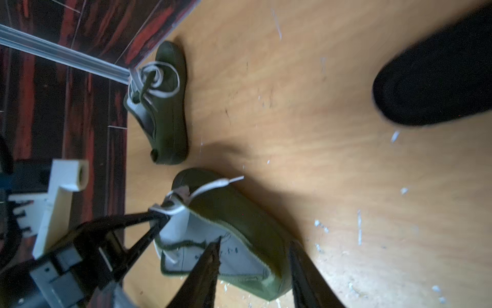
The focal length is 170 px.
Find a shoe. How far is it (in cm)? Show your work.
Pixel: (154, 98)
Endpoints: (123, 104), (183, 102)
Span in the image = sqrt((183 - 123)^2 + (104 - 102)^2) = 60 px
Actual span ≈ 12.6 cm
Distance = focal length * actual span / span in the image = 170 * 12.6 / 60 = 35.7 cm
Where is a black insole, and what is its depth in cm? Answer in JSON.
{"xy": [433, 87], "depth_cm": 13.5}
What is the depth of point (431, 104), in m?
0.14
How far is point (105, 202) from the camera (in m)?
0.64
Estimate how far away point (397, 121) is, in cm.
15.1
